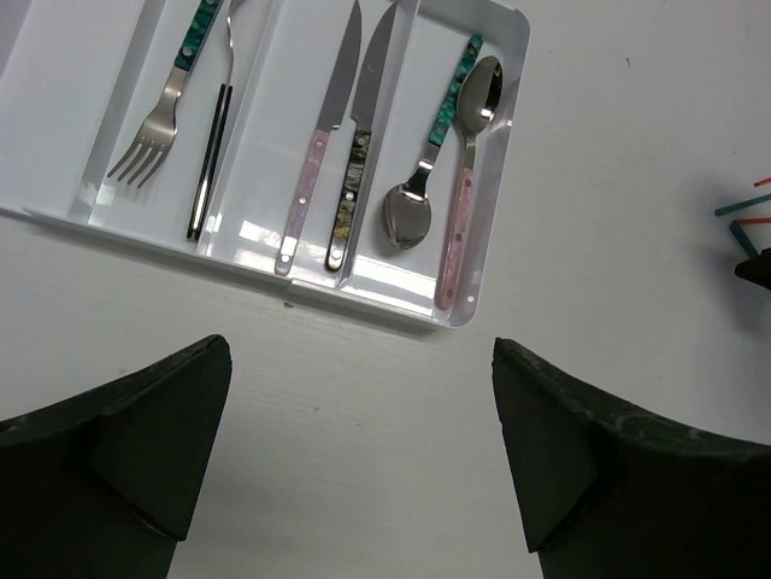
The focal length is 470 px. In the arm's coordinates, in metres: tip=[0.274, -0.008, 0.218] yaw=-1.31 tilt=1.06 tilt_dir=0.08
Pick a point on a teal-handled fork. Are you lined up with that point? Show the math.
Teal-handled fork: at (166, 99)
Where the gripper would land, going straight down: (288, 356)
Error right in the picture ~ -0.093 m
Error up in the picture ~ 0.181 m
Picture right, in the arm's axes = (cos(yaw), sin(yaw)) = (cos(-1.31), sin(-1.31)) = (0.258, -0.966)
Picture up, in the arm's axes = (-sin(yaw), cos(yaw)) = (0.966, 0.258)
Move = error right * picture right + error up * picture up = -0.093 * (0.258, -0.966) + 0.181 * (0.966, 0.258) = (0.151, 0.137) m
Target = tip + move = (0.274, -0.008) + (0.151, 0.137) = (0.425, 0.129) m
Distance to move = sqrt(0.151**2 + 0.137**2) = 0.204 m
Lined up (within 0.02 m)? 0.204 >= 0.02, so no
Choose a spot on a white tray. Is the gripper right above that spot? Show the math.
White tray: at (506, 72)
Where the gripper would land, going straight down: (288, 356)
Error right in the picture ~ 0.173 m
Error up in the picture ~ 0.238 m
Picture right, in the arm's axes = (cos(yaw), sin(yaw)) = (cos(-1.31), sin(-1.31)) = (0.258, -0.966)
Picture up, in the arm's axes = (-sin(yaw), cos(yaw)) = (0.966, 0.258)
Move = error right * picture right + error up * picture up = 0.173 * (0.258, -0.966) + 0.238 * (0.966, 0.258) = (0.275, -0.106) m
Target = tip + move = (0.274, -0.008) + (0.275, -0.106) = (0.549, -0.114) m
Distance to move = sqrt(0.275**2 + (-0.106)**2) = 0.295 m
Lined up (within 0.02 m)? 0.295 >= 0.02, so no
